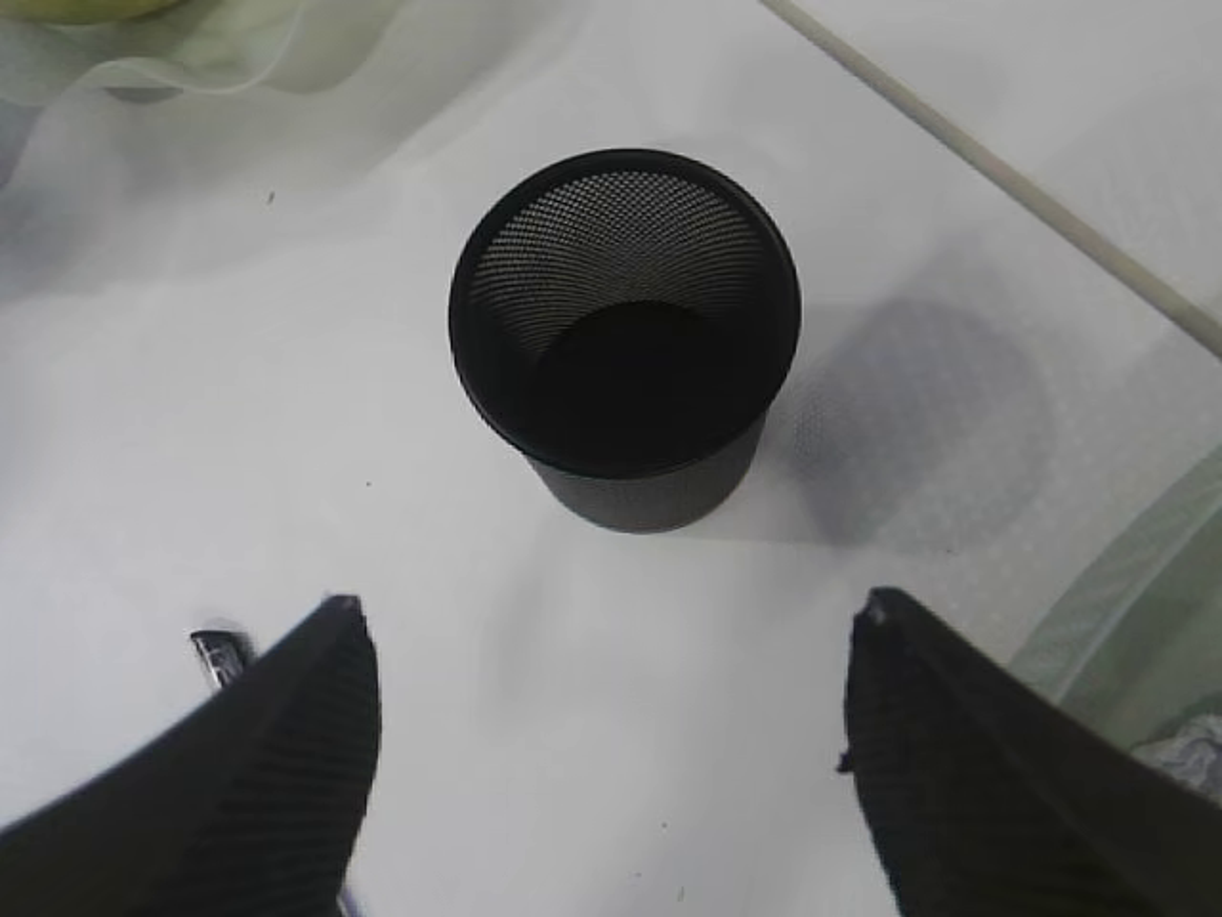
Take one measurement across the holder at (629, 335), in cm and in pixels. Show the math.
Actual size ≈ 8.2 cm
Edge pixels: (514, 447), (758, 202)
Apparent size = √((758 − 514)² + (447 − 202)²) = 346 px
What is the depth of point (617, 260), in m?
0.288
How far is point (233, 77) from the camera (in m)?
0.360
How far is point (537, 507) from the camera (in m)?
0.314
